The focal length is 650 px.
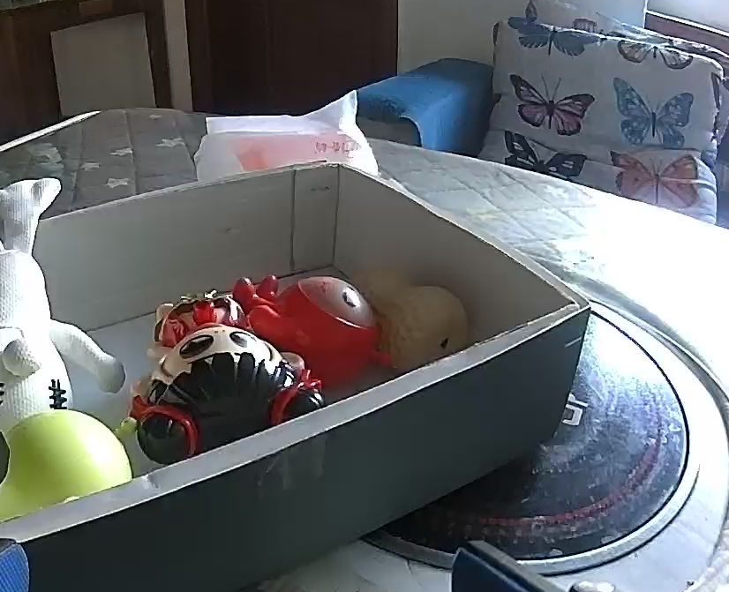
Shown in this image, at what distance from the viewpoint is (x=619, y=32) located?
157.0 cm

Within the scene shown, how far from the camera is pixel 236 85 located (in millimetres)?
2549

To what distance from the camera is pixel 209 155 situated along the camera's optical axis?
42.4 centimetres

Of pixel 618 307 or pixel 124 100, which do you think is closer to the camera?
pixel 618 307

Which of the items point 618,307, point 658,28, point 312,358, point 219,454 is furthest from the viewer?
point 658,28

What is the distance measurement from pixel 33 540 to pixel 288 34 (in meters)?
2.498

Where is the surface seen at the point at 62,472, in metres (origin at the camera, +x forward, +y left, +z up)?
(0.177, 0.090, -0.053)

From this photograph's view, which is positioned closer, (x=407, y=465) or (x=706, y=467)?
(x=407, y=465)

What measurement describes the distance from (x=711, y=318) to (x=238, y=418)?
32.8 cm

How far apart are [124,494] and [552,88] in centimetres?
158.0

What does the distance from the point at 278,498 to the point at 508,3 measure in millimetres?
1970

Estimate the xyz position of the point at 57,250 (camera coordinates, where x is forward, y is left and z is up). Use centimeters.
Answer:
(29.7, 14.9, 2.6)

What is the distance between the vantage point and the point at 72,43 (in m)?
2.575

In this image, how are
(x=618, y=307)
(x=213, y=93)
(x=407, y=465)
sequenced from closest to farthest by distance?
(x=407, y=465), (x=618, y=307), (x=213, y=93)

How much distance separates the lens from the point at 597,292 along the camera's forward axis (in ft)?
1.337

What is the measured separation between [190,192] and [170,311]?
86 mm

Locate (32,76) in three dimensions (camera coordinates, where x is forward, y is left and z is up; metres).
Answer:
(2.628, 1.468, 1.067)

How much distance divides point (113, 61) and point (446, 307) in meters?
2.705

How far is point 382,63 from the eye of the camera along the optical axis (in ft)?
6.903

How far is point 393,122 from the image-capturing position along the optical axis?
128.3cm

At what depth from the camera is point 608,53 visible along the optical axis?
146.6 cm

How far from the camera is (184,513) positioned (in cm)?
16.3

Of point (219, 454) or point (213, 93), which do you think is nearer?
point (219, 454)
